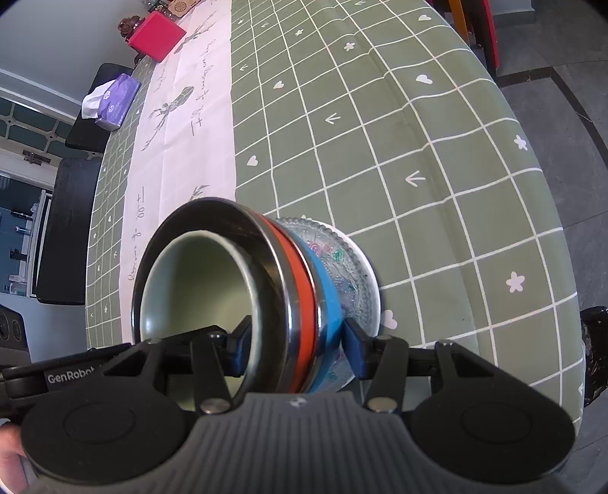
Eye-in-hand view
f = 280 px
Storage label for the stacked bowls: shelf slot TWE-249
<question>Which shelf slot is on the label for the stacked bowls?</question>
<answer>TWE-249</answer>
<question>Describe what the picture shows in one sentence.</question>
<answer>A black gripper is at a stack of nested bowls and a patterned plate on a long table covered with a green checked cloth and a pale pink runner.</answer>
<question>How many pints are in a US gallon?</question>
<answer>8 pints</answer>
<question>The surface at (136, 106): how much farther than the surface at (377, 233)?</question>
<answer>37.7 cm</answer>
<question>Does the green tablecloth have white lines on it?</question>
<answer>Yes, it does.</answer>
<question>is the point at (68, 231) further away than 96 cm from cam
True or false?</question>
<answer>False</answer>
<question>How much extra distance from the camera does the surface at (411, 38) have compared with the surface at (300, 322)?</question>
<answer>11.4 cm</answer>
